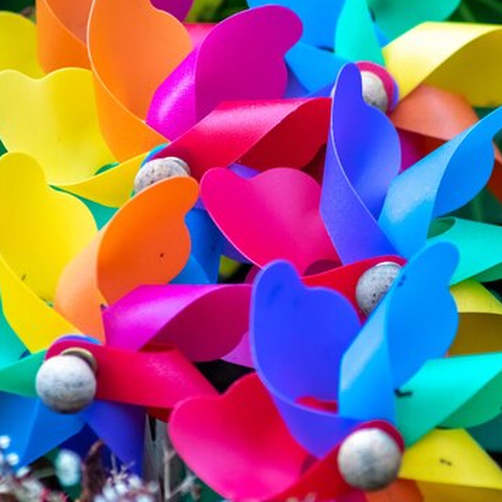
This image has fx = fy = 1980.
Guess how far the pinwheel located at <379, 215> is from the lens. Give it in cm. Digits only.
62
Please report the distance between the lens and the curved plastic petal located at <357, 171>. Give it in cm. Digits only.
63
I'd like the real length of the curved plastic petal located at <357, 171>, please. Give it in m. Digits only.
0.06
